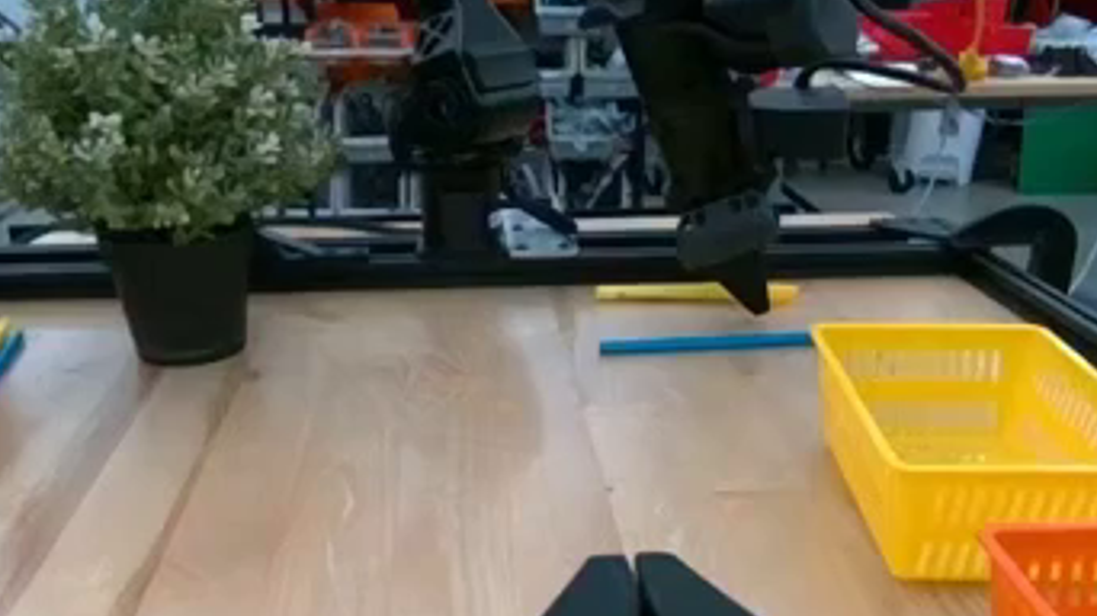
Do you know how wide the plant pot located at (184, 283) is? 6.9 cm
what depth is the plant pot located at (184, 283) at 57.4 cm
